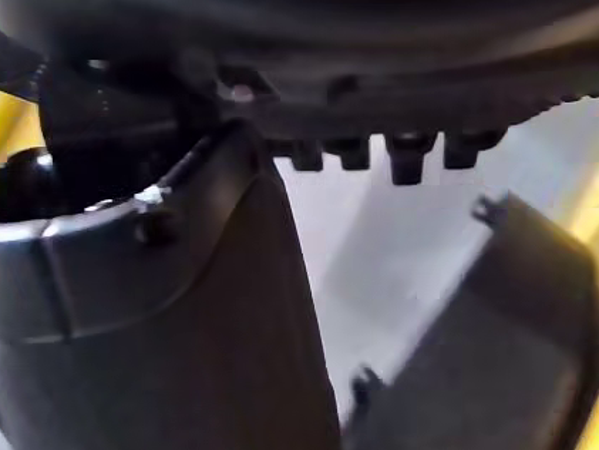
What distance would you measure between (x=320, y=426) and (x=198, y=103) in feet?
0.196

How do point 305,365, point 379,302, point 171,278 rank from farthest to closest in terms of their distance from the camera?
point 379,302 → point 305,365 → point 171,278

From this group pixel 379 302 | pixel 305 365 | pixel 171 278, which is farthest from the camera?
pixel 379 302

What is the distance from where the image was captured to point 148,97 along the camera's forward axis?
0.062 metres

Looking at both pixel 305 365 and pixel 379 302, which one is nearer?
pixel 305 365

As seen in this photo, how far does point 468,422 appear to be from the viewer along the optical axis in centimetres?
7.3

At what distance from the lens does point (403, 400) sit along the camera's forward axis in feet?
0.241

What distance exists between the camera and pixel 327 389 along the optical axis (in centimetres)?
8.4

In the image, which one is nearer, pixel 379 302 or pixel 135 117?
pixel 135 117

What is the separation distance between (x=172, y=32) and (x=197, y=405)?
0.049 m

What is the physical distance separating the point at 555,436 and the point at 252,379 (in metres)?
0.052

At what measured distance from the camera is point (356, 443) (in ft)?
0.234

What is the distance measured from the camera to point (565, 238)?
3.47 inches

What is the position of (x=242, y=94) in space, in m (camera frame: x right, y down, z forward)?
(-0.009, -0.020, 0.067)

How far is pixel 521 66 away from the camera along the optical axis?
0.058m

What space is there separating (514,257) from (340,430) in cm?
4.7

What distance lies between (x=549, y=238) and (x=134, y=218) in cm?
8.1

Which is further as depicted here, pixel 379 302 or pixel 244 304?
pixel 379 302

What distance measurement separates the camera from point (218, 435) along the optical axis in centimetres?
6.3

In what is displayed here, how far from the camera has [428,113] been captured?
6.9 centimetres

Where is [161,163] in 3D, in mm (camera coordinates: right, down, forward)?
(-20, -9, 64)

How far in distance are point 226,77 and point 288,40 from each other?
13 millimetres

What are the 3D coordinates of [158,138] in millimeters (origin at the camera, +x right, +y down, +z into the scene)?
(-20, -12, 63)
